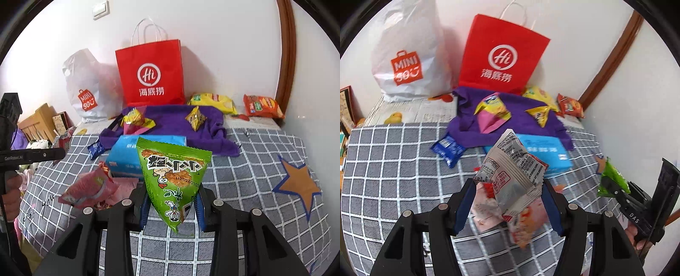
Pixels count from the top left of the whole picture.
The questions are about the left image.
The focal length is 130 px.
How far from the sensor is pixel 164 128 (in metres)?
0.40

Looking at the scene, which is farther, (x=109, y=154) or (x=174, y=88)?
(x=174, y=88)

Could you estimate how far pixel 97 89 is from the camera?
401mm

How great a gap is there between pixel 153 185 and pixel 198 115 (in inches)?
12.31

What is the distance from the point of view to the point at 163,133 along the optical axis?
38.0cm

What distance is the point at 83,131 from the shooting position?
44.7 cm

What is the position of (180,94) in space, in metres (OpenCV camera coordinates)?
(0.028, -0.175, 0.434)

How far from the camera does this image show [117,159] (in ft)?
0.77

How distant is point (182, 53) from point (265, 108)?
1.316 ft

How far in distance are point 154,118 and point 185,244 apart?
0.39m

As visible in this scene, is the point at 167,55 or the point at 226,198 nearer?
the point at 226,198

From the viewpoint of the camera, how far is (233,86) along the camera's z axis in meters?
0.48

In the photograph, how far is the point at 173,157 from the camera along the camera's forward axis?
0.09 metres

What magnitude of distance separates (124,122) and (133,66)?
207mm

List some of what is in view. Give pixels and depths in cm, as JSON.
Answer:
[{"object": "green triangular snack packet", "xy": [172, 176], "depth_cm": 8.5}, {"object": "orange bag", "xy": [263, 106], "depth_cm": 42.7}, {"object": "yellow bag", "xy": [214, 100], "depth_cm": 45.6}, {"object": "pink packet", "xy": [91, 189], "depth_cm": 15.9}]

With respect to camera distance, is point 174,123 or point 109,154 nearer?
point 109,154

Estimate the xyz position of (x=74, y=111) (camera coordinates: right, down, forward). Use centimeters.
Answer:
(-64.0, -21.5, 65.7)

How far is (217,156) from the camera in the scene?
296mm
